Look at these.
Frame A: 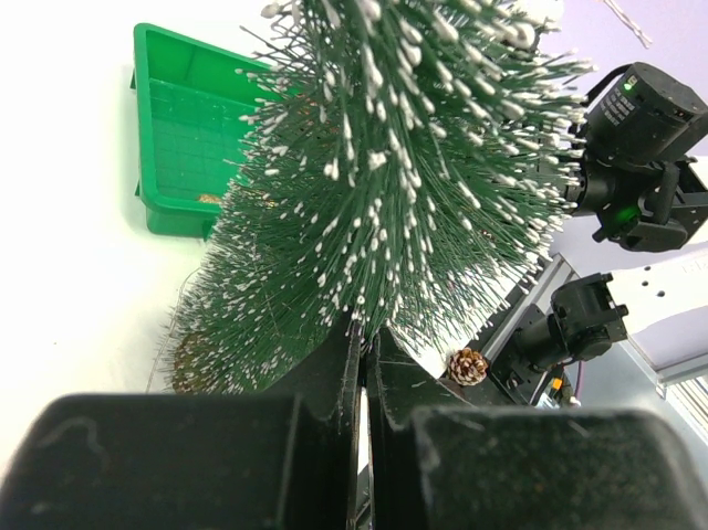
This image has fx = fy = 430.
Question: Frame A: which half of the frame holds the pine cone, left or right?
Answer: right

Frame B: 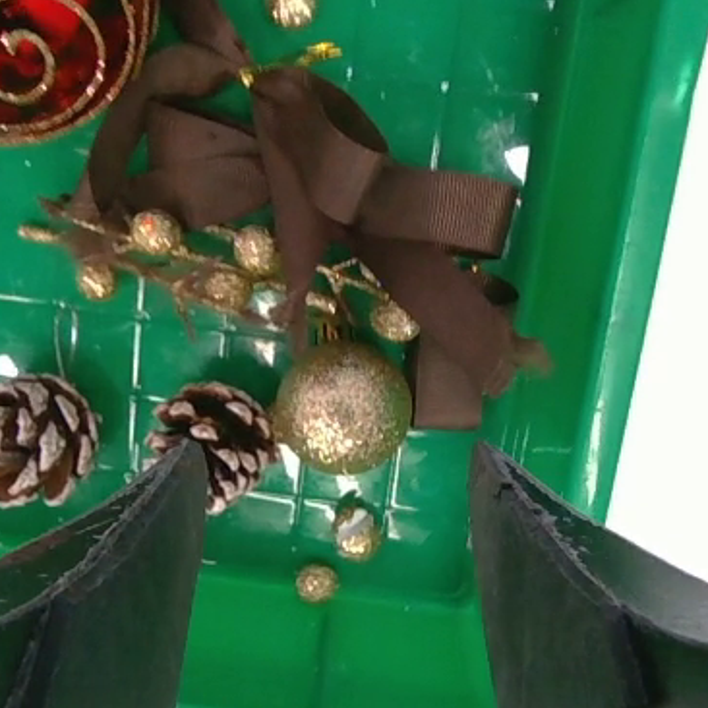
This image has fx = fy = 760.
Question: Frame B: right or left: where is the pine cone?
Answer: left

